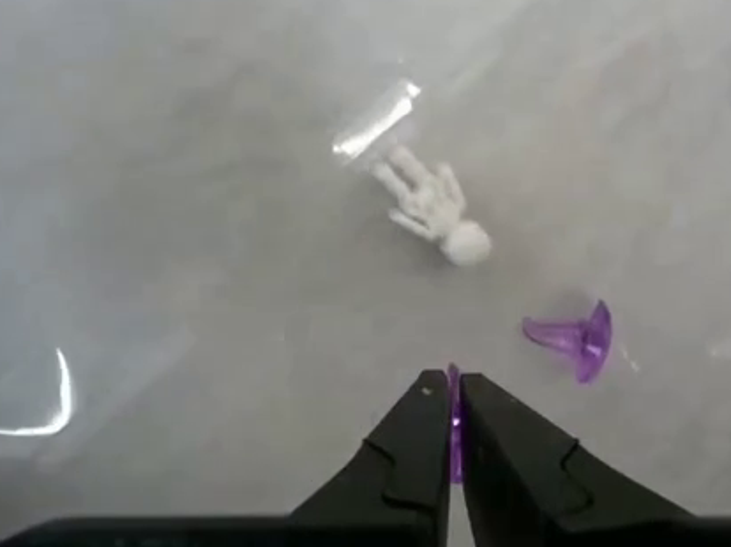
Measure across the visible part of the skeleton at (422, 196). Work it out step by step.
Actual size ≈ 3.3 cm
Opposite edges: (396, 148), (460, 266)
Size in pixels = √((460 - 396)² + (266 - 148)²) = 134 px
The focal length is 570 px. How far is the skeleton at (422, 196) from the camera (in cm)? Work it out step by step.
Depth = focal length · actual size / size in pixels = 570 · 3.3 / 134 = 14.0 cm
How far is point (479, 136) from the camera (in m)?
0.145
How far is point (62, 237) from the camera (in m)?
0.130
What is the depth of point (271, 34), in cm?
12.8
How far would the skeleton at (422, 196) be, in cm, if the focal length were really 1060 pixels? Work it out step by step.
Depth = focal length · actual size / size in pixels = 1060 · 3.3 / 134 = 26.1 cm
